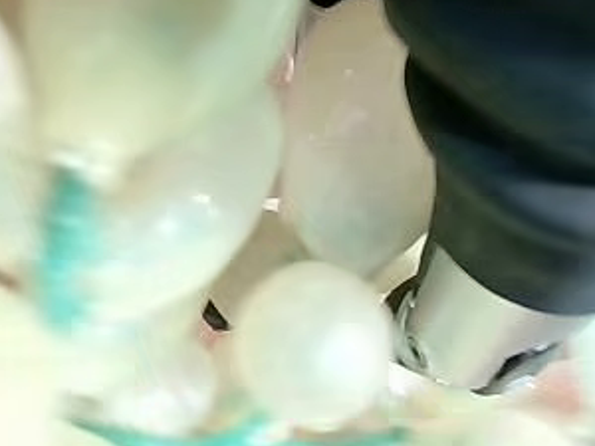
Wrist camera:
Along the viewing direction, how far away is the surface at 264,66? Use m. 0.069
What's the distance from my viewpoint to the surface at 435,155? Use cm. 6.4
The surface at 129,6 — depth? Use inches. 2.6
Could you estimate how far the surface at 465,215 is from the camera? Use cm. 6.9
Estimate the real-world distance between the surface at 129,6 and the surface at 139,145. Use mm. 16
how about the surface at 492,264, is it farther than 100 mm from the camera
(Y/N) N
